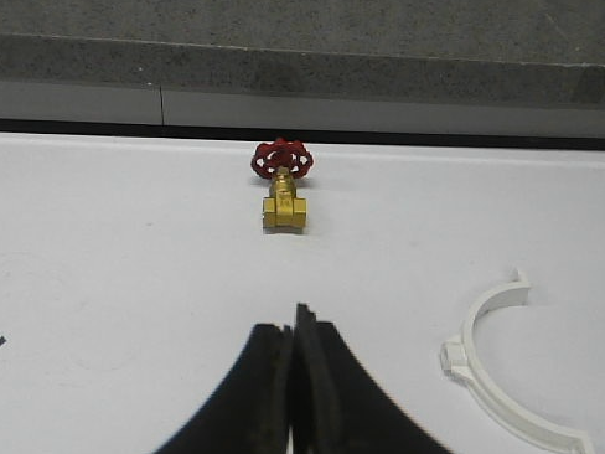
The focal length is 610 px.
* **estimated depth of the surface at (125,453):** 14 in
* **distance from the surface at (298,257) to the surface at (125,453):** 7 in
* **camera range to the surface at (143,206):** 20 in
* **the surface at (298,257) or the surface at (117,135) in front:** The surface at (298,257)
* **the surface at (182,261) vs the surface at (443,400) nearer:** The surface at (443,400)
* **distance camera to the surface at (461,154):** 23 in
